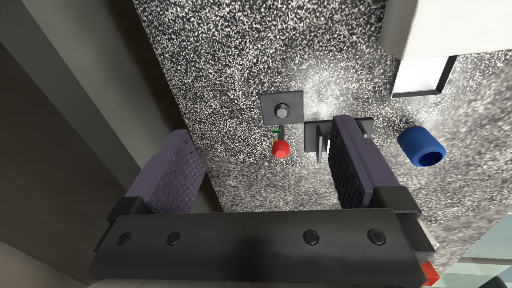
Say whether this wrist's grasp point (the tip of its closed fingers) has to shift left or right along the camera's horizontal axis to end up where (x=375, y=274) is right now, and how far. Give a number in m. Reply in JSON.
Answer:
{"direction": "right", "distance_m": 0.027}

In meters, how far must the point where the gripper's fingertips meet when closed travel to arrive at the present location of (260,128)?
0.599

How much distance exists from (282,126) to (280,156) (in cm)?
11.3

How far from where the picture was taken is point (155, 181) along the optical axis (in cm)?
9.5

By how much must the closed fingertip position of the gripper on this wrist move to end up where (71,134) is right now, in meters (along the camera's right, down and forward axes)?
(-0.164, -0.009, 0.042)

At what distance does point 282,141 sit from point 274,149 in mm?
28

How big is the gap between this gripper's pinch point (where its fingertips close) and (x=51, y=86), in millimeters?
169

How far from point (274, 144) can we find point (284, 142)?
25mm

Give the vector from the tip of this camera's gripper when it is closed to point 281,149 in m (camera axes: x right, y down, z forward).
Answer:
(0.058, 0.012, 0.346)

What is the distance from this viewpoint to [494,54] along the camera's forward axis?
0.503 metres

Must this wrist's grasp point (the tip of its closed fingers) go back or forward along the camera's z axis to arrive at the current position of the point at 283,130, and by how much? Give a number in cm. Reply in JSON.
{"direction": "forward", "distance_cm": 42.2}

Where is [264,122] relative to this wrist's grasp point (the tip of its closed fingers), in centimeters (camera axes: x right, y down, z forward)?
(2.7, -7.6, 56.4)

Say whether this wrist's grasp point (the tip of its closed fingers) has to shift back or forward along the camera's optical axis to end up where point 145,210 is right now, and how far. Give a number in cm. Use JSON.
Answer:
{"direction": "back", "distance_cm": 4.3}

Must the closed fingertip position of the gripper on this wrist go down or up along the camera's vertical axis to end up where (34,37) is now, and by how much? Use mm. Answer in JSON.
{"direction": "up", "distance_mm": 79}

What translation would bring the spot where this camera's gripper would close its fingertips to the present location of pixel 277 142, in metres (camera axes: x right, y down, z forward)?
(0.050, -0.005, 0.359)

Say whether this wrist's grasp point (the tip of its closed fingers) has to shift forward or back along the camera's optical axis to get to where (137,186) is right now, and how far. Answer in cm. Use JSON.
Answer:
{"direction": "back", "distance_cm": 3.9}

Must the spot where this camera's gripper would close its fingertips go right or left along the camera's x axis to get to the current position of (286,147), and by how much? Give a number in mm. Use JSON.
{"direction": "right", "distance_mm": 71}

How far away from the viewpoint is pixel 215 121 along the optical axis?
732 millimetres

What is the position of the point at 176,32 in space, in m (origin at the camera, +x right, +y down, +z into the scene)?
(-0.223, -0.313, 0.558)

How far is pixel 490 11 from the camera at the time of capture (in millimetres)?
348
